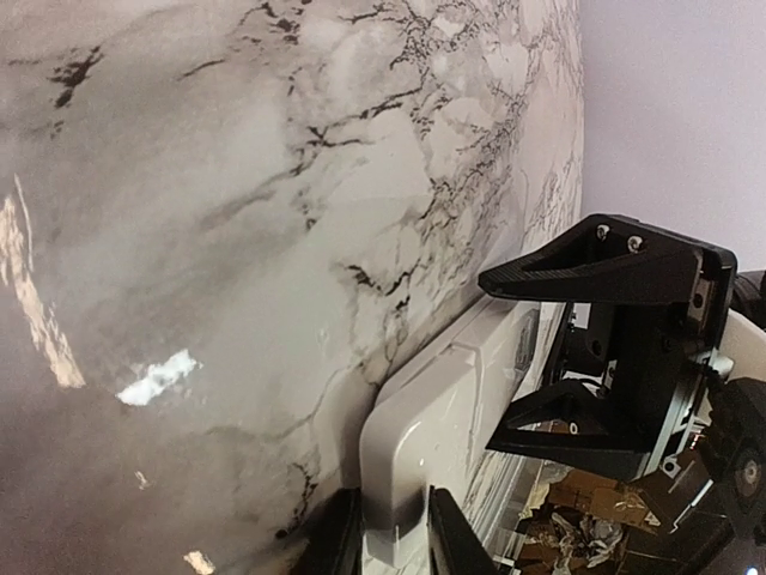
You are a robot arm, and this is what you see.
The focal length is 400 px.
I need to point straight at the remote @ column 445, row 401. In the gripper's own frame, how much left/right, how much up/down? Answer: right: 0.5 inches, up: 1.0 inches
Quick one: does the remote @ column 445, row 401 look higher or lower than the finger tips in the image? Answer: higher
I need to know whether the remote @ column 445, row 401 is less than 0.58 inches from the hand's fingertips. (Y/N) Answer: N
